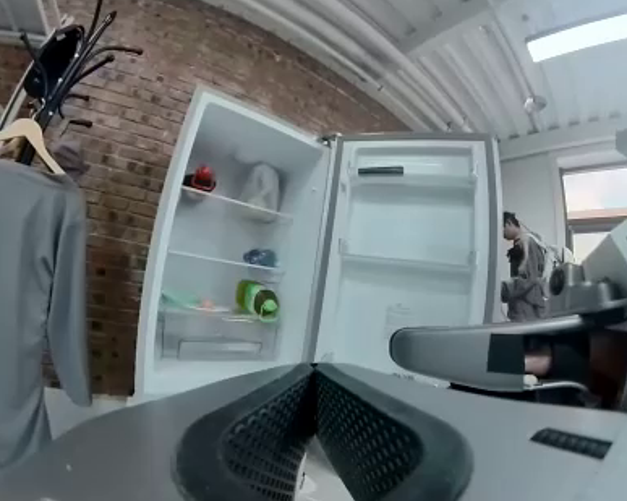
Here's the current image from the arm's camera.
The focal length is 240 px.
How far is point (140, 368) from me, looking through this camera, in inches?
Approximately 19.3 inches.
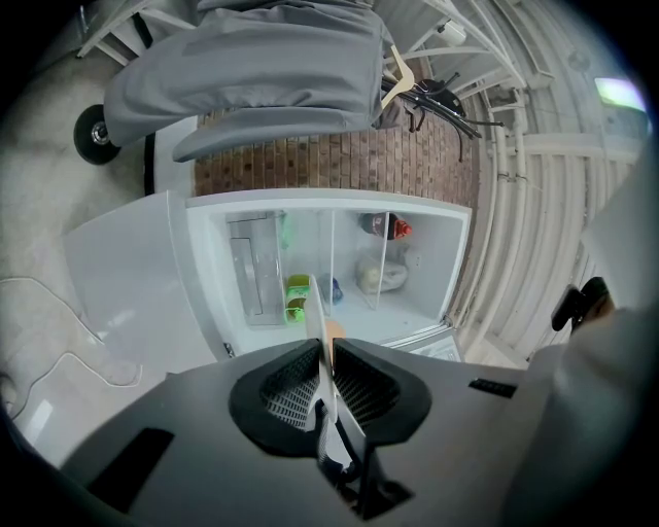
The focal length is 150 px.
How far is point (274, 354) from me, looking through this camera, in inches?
Approximately 3.1 inches.
